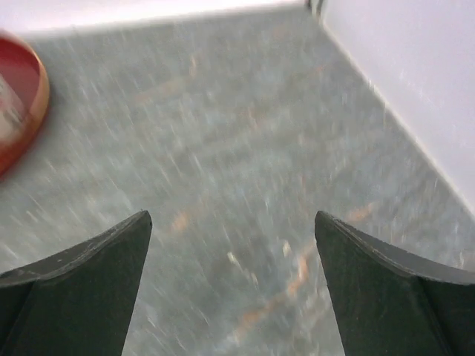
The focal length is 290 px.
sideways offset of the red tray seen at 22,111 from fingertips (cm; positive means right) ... -22.1
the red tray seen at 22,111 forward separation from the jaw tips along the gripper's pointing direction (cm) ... 16.9
